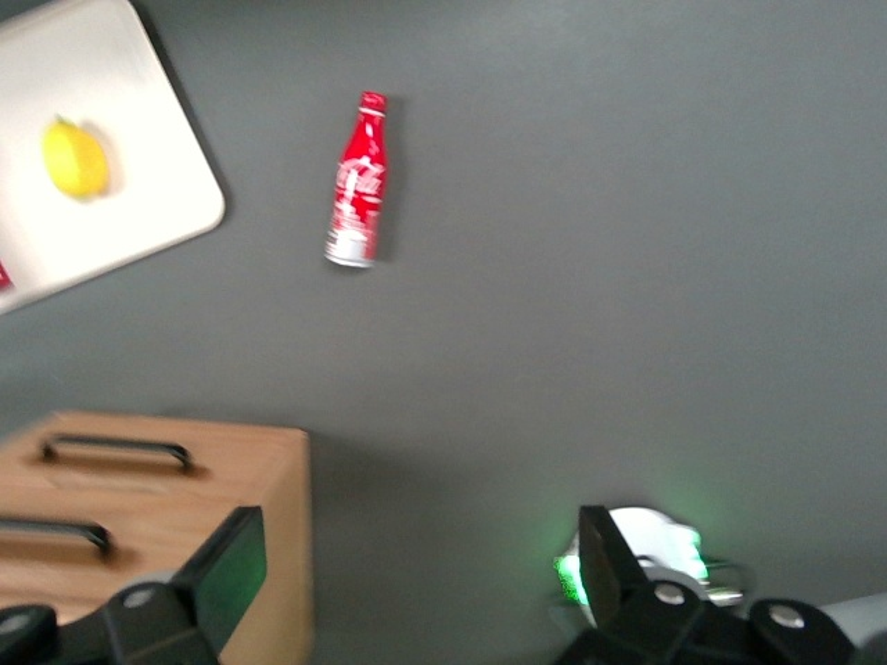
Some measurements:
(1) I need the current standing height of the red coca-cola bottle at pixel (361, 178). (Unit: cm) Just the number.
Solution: 4.1
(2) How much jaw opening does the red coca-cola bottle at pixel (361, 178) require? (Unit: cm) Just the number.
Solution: 5.1
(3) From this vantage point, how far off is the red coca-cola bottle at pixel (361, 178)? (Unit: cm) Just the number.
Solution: 58.0
